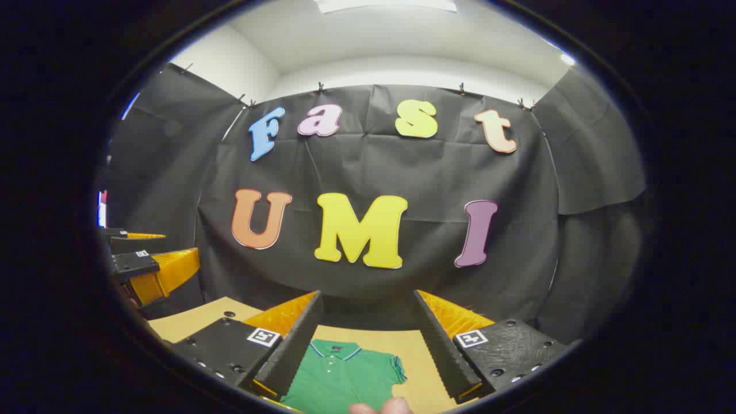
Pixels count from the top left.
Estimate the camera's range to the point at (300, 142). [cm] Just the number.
82.5
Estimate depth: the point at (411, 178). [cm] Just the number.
73.5
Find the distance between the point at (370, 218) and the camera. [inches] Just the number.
27.9
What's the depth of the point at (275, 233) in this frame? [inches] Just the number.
27.9
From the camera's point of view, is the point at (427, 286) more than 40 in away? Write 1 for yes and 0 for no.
0
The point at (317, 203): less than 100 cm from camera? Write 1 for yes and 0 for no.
1
